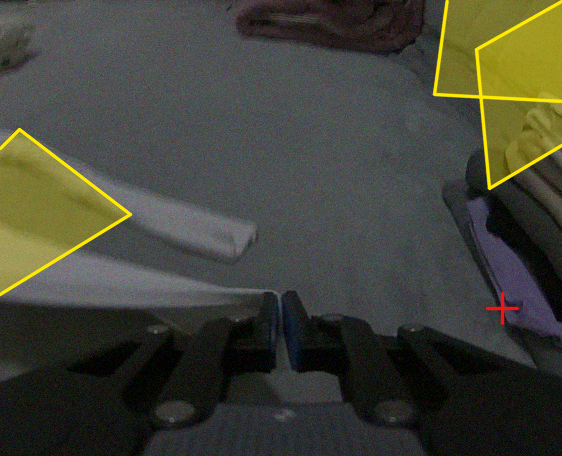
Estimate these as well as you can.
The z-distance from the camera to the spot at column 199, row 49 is 29.7 inches.
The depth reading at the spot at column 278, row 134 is 19.3 inches.
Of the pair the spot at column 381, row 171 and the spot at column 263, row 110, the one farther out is the spot at column 263, row 110.
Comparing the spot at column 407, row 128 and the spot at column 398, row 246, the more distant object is the spot at column 407, row 128.
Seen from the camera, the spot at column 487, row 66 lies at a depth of 25.0 inches.
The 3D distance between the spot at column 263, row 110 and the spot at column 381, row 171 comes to 8.3 inches.
